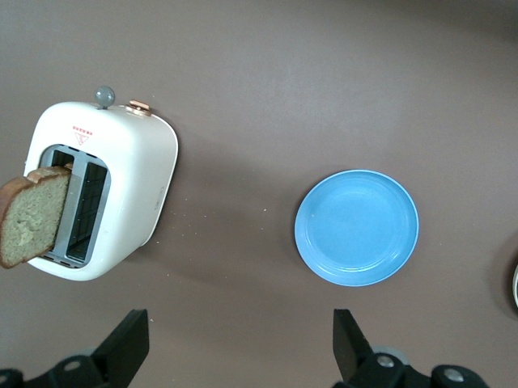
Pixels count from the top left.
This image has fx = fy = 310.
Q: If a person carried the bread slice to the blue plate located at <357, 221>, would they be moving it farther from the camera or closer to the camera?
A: farther
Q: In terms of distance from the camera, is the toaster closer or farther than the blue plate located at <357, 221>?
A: closer
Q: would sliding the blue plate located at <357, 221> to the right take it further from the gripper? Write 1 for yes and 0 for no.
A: 1
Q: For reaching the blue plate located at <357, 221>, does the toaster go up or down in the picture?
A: down
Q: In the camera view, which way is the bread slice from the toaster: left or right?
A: left
